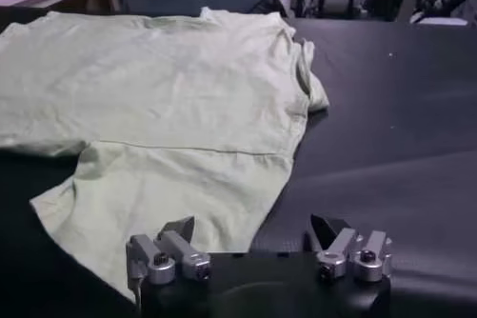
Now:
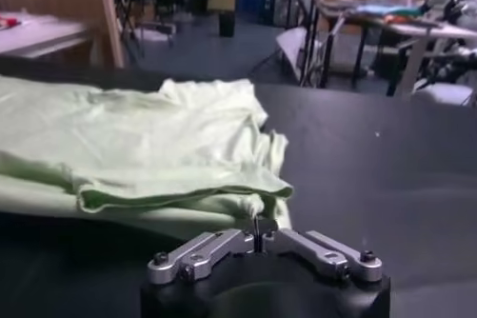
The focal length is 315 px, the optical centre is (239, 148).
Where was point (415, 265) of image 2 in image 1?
[431, 144]
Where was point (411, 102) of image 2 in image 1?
[415, 26]
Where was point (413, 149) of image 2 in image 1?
[421, 65]
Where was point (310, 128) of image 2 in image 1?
[329, 53]
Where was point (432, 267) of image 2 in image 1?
[444, 144]
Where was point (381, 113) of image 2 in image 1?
[389, 37]
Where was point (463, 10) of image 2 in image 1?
out of view
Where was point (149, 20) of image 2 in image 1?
out of view
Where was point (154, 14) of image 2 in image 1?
out of view
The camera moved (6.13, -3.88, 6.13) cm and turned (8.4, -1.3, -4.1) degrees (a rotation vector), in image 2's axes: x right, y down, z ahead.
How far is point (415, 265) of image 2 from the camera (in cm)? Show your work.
In image 1: (431, 144)
Lens distortion: small
Corrected for the turn = (431, 144) rotated by (-8.4, 1.3, 4.1) degrees = (442, 205)
Disparity in y = 205 - 265 = -60 px
Pixels from centre = 205 - 148 = 57 px
Depth = (focal length × move down - pixels from centre × move ahead) / disparity = (315 × (-3.88) - 57 × 6.13) / (-60) = (-1222.2 - 349.41) / (-60) = -1571.61 / (-60) = 26.2 cm
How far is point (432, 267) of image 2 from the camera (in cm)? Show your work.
In image 1: (444, 144)
Lens distortion: small
Corrected for the turn = (444, 144) rotated by (-8.4, 1.3, 4.1) degrees = (455, 206)
Disparity in y = 206 - 267 = -61 px
Pixels from centre = 206 - 148 = 58 px
Depth = (focal length × move down - pixels from centre × move ahead) / disparity = (315 × (-3.88) - 58 × 6.13) / (-61) = (-1222.2 - 355.54) / (-61) = -1577.74 / (-61) = 25.9 cm
